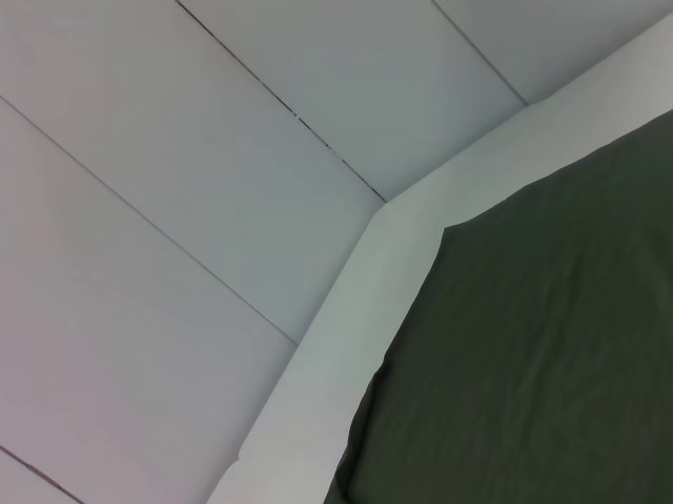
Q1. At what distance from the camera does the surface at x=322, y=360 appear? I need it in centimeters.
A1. 94.4 cm.

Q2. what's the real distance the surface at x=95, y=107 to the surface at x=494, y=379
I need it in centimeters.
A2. 79.4 cm.

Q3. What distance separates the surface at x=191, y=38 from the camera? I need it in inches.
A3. 46.5 in.

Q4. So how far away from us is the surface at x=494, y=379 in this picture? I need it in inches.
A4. 21.8 in.

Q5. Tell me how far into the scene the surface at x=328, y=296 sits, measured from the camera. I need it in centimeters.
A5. 115.5 cm.

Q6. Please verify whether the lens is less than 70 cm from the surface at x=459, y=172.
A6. Nope.

